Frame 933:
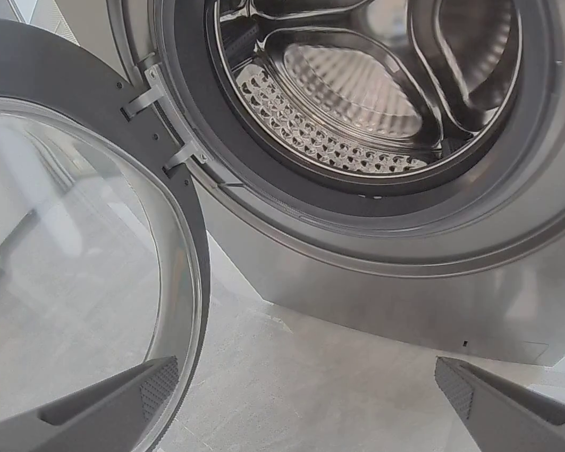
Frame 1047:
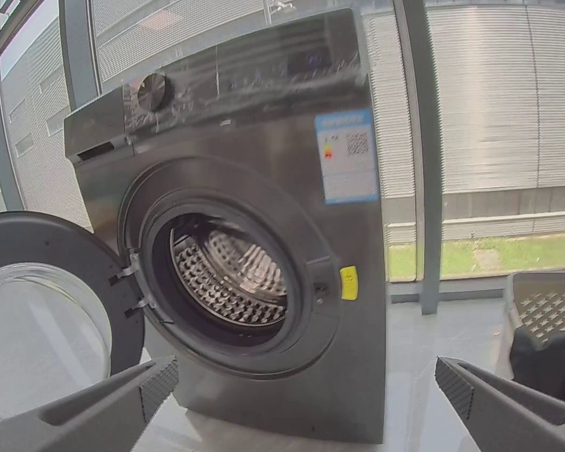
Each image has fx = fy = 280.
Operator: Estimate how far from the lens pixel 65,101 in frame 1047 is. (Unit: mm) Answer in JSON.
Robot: {"estimate_mm": 1187}
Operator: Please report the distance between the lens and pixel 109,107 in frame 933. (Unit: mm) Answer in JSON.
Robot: {"estimate_mm": 229}
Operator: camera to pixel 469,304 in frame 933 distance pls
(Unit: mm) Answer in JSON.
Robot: {"estimate_mm": 279}
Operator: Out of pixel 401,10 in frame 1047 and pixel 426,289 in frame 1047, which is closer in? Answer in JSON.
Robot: {"estimate": "pixel 401,10 in frame 1047"}
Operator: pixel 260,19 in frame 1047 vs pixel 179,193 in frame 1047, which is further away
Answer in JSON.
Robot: {"estimate": "pixel 260,19 in frame 1047"}
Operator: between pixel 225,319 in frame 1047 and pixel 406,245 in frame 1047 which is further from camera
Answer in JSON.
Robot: {"estimate": "pixel 406,245 in frame 1047"}
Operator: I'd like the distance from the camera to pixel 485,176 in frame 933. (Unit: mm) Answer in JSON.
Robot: {"estimate_mm": 172}
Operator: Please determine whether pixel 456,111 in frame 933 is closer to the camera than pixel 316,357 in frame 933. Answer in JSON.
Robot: {"estimate": true}
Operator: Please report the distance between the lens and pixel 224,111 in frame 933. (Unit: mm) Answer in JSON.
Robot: {"estimate_mm": 296}
